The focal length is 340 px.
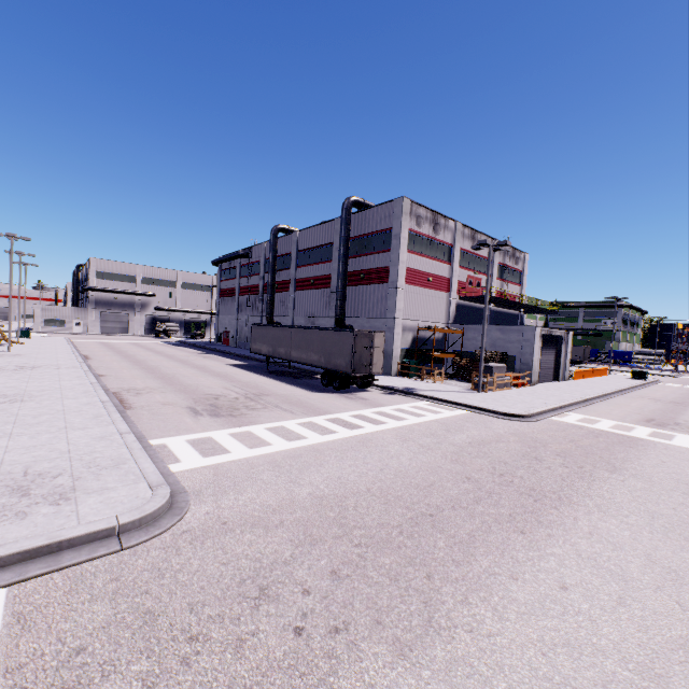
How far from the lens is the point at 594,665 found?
4188 mm

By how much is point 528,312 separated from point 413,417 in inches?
1523

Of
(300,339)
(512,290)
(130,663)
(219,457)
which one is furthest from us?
(512,290)

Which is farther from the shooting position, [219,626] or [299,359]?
[299,359]

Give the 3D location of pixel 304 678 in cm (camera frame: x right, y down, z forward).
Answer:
(-45, 371, 382)

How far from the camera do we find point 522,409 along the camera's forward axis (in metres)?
18.3

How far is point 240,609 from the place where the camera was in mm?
4688

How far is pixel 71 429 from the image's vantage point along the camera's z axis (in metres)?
10.8

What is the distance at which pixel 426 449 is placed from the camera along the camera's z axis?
1177cm

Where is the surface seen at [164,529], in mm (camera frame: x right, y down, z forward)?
(-3290, 3368, 6285)

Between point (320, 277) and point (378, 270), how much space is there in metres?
8.69

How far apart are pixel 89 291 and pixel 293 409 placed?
72.1 m

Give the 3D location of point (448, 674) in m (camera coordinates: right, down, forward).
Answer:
(1.20, 3.80, 3.97)

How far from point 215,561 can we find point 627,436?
17362 millimetres

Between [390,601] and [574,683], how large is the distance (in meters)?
2.24

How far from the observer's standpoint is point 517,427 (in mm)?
15445

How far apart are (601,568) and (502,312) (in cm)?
3904

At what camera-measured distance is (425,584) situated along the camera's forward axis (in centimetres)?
539

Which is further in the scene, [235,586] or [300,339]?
[300,339]

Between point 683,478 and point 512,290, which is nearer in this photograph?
point 683,478

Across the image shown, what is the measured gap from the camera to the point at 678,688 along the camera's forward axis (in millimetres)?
3973

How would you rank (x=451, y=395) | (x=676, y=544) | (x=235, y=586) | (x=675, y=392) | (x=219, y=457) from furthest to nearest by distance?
(x=675, y=392) > (x=451, y=395) > (x=219, y=457) > (x=676, y=544) > (x=235, y=586)

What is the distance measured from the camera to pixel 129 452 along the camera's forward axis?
9.21 metres
